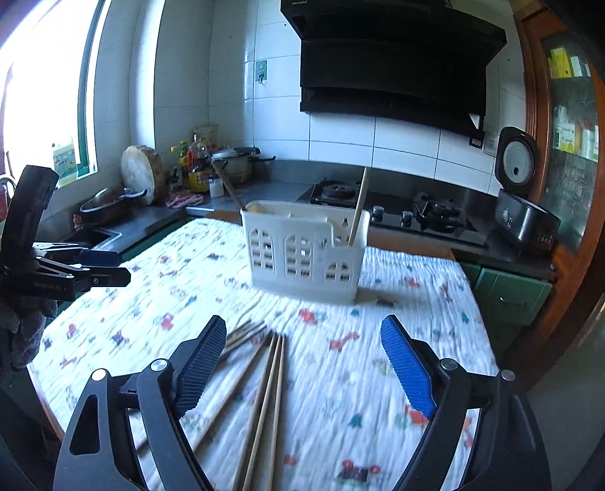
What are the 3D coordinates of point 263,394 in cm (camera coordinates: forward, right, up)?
(23.2, -4.3, -15.8)

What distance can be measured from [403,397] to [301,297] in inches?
8.92

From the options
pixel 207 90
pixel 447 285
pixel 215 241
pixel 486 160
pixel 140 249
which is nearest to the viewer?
pixel 447 285

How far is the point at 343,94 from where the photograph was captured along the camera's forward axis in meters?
0.887

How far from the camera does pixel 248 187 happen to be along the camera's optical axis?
1099mm

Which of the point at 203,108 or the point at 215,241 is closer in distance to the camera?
the point at 215,241

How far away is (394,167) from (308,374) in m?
1.071

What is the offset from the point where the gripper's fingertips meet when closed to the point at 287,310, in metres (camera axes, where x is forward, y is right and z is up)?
(0.236, -0.024, -0.048)

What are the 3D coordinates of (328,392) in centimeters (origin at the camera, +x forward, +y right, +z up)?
(23.8, 3.1, -15.9)

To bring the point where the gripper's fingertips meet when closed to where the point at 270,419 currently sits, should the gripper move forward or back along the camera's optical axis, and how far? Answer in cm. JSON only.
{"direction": "forward", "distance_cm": 7.6}

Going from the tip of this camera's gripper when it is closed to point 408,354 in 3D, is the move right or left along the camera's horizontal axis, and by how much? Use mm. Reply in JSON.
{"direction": "right", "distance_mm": 42}

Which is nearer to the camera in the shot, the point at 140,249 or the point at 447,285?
the point at 447,285

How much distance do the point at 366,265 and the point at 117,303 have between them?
521 mm

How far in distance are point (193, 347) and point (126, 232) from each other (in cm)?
85.4

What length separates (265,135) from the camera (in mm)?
1150

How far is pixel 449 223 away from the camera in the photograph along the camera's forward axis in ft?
2.526

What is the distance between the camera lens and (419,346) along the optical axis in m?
0.082

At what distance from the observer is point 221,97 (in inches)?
42.94

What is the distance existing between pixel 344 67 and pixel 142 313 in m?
1.153

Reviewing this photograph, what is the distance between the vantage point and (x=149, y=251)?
0.523m

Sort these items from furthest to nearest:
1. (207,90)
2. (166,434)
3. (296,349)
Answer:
(207,90)
(296,349)
(166,434)

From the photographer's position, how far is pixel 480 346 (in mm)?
275

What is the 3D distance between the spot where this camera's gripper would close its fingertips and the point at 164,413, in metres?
0.092

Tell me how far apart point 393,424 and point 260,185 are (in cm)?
113.3

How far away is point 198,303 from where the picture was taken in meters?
0.367

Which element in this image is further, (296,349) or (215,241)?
(215,241)

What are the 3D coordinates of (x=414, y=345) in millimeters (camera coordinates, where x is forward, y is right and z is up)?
(83, 47, -36)
